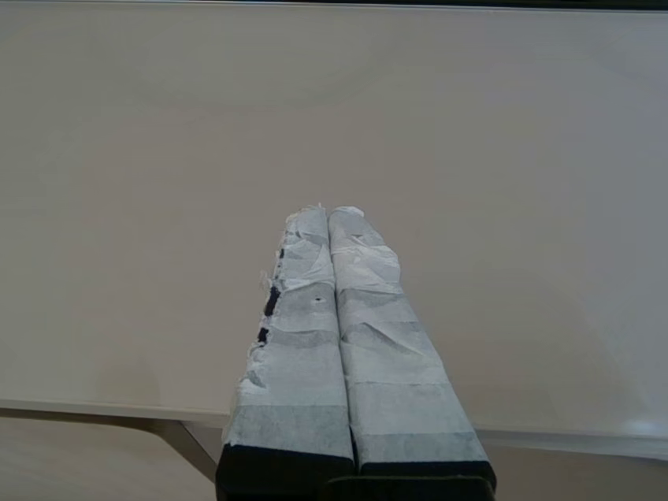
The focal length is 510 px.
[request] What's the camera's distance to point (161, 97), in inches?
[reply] The depth is 12.1in.
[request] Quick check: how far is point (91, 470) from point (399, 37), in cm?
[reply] ~32.2cm
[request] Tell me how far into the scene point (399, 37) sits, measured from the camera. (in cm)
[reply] Estimated at 35.1cm.
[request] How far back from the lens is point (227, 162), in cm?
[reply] About 28.2cm.
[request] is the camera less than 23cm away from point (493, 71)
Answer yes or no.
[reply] no
